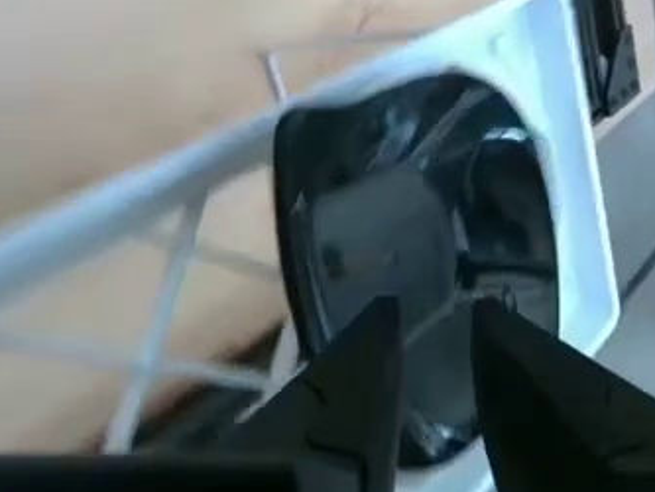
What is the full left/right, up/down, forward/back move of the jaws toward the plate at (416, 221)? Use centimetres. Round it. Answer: 0 cm to the left; 0 cm up; 4 cm forward
